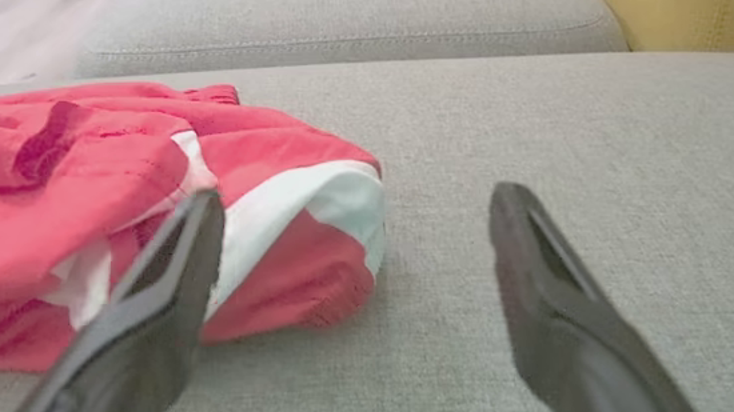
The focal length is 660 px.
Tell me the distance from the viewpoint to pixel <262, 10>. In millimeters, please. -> 622 millimeters
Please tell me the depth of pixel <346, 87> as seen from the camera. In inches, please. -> 16.0 inches
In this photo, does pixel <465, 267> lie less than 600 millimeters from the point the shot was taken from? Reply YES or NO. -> YES
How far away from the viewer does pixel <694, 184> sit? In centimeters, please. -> 30.2 centimeters
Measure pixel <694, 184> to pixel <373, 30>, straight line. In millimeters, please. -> 364 millimeters
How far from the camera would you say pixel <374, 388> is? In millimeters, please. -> 214 millimeters
